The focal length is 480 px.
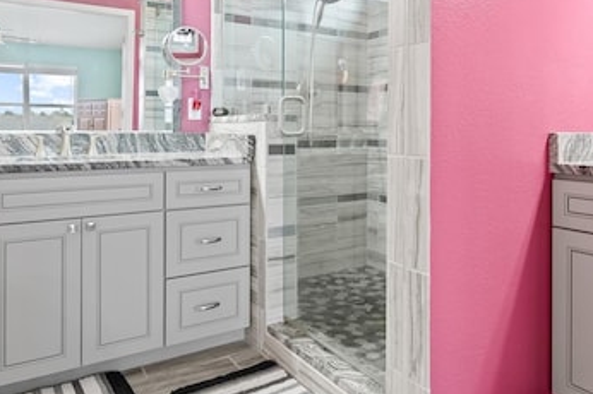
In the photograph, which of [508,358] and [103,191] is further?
[103,191]

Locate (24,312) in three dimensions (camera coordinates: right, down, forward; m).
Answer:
(-1.01, 0.42, 1.90)

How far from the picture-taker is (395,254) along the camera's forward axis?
4.79 feet

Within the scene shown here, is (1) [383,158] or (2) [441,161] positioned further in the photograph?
(1) [383,158]

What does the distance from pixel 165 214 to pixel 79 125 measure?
74 centimetres

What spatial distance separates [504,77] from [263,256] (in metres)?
1.39

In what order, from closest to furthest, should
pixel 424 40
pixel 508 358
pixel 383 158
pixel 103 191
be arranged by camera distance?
pixel 424 40 < pixel 508 358 < pixel 103 191 < pixel 383 158

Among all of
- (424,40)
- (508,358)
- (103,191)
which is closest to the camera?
(424,40)

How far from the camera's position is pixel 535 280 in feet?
5.56

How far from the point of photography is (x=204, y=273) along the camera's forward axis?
7.51 feet

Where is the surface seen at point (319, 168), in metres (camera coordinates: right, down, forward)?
(0.13, -0.17, 2.62)

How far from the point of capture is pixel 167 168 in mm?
2134

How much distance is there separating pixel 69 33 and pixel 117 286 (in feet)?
4.31

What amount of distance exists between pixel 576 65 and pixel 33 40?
243cm

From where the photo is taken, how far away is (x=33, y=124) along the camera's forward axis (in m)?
2.35

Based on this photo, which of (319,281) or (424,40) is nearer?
(424,40)

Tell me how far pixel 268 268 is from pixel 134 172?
773 millimetres

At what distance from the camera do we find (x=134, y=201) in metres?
2.08

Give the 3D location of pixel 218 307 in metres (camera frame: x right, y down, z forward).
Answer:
(-0.36, 0.49, 2.34)

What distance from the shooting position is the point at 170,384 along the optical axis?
211cm

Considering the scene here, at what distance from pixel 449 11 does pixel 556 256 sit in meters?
0.96

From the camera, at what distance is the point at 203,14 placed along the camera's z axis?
274 centimetres

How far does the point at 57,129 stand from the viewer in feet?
7.82
